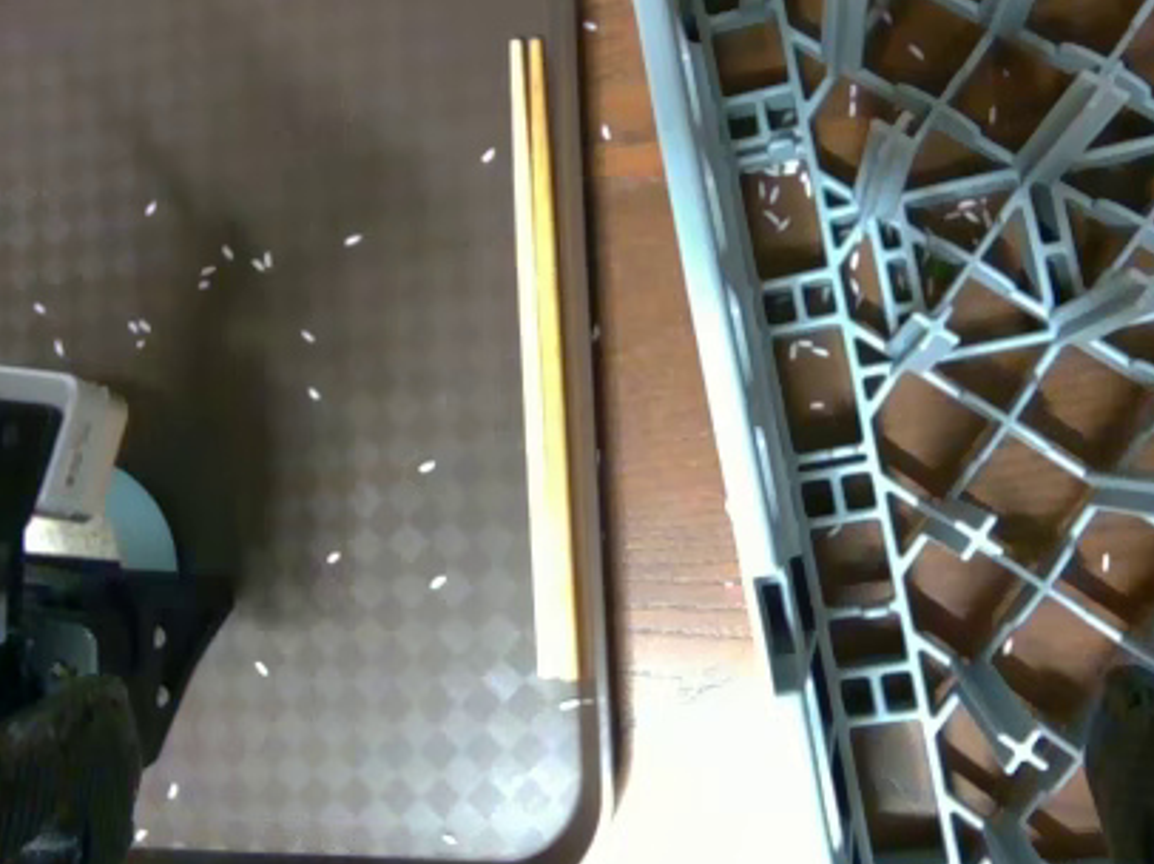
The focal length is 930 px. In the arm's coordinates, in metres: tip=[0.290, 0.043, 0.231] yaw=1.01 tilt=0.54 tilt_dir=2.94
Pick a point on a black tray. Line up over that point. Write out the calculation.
Black tray: at (260, 92)
Spot straight below the gripper: (736, 592)
Offset right in the image ~ -0.203 m
Offset up in the image ~ 0.184 m
Image right, in the arm's axes = (cos(yaw), sin(yaw)) = (cos(1.01), sin(1.01)) = (0.532, 0.847)
Image up, in the arm's axes = (-sin(yaw), cos(yaw)) = (-0.847, 0.532)
Move = offset right * image right + offset up * image up = -0.203 * (0.532, 0.847) + 0.184 * (-0.847, 0.532) = (-0.264, -0.074) m
Target = tip + move = (0.290, 0.043) + (-0.264, -0.074) = (0.026, -0.031) m
Length of the move = sqrt((-0.264)**2 + (-0.074)**2) = 0.274 m
Lined up before moving (within 0.02 m)? 0.274 >= 0.02, so no
